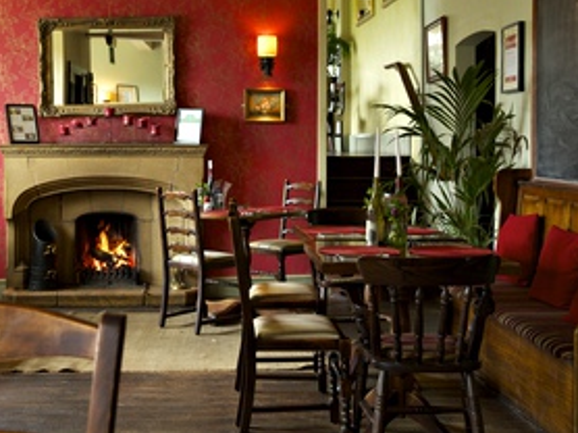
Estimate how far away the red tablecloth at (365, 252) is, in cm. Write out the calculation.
Endpoints: (319, 252), (401, 252)
Physical size ≈ 34.8 cm
Size in the image = 401 - 319 = 82 px
Focal length ≈ 910 px
Depth = focal length * physical size / size in the image = 910 * 34.8 / 82 = 386.2 cm
